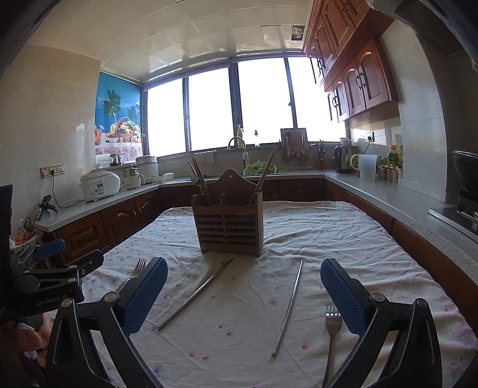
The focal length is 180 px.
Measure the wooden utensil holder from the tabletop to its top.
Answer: 116 millimeters
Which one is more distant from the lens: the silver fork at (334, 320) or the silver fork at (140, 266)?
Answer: the silver fork at (140, 266)
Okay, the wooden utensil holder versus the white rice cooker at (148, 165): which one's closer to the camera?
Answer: the wooden utensil holder
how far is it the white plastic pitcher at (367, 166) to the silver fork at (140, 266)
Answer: 1188 millimeters
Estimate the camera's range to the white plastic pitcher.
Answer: 914 millimeters
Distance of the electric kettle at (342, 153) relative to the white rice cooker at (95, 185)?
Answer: 1916 millimeters
